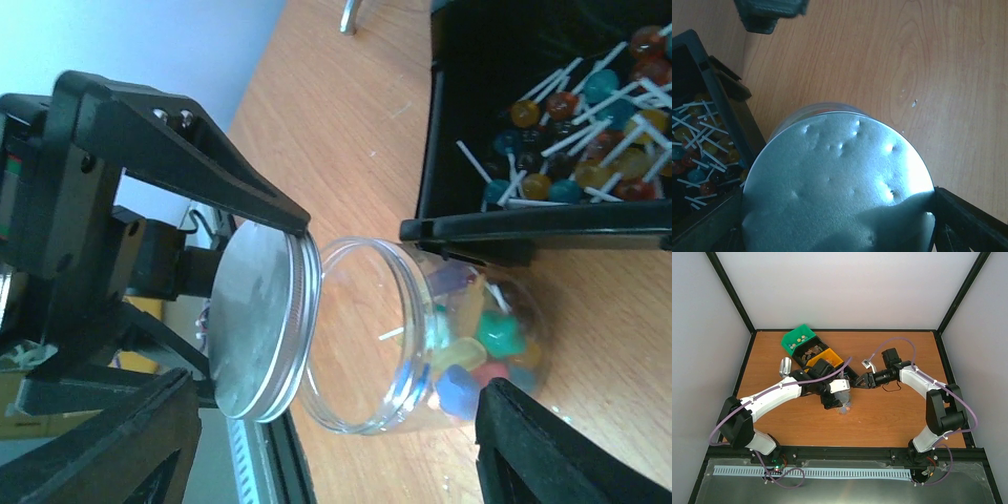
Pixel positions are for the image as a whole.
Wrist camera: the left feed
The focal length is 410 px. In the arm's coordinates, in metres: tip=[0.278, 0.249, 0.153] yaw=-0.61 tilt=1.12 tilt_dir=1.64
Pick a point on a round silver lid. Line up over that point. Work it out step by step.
Round silver lid: pixel (257, 314)
Where the gripper would land: (606, 396)
Gap right in the picture ~ -0.060 m
Gap up in the picture ~ 0.029 m
Picture right, in the arm's axes = (cos(yaw), sin(yaw)) = (cos(-0.61), sin(-0.61)) = (0.820, -0.573)
Picture up, in the arm's axes = (-sin(yaw), cos(yaw)) = (0.573, 0.820)
Move = gap right * picture right + gap up * picture up = -0.060 * (0.820, -0.573) + 0.029 * (0.573, 0.820) = (-0.033, 0.058) m
Target = tip + move = (0.278, 0.249) + (-0.033, 0.058) = (0.245, 0.307) m
Distance to move = sqrt((-0.033)**2 + 0.058**2) = 0.067 m
Already lined up (within 0.02 m)? 0.067 >= 0.02, so no
